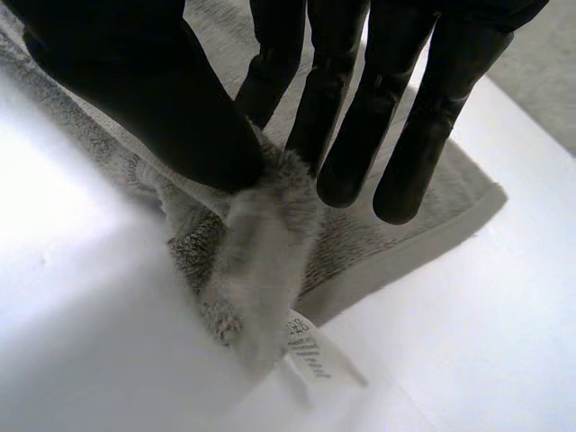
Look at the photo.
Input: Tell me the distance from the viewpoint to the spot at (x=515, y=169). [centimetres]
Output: 38.8cm.
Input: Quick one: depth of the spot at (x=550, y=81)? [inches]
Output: 20.6in.
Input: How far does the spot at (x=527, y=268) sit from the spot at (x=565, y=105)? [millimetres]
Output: 382mm.
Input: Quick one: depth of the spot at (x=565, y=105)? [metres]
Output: 0.521m.
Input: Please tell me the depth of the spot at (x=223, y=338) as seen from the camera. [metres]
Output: 0.152m.
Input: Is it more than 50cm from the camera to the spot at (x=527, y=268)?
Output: No.
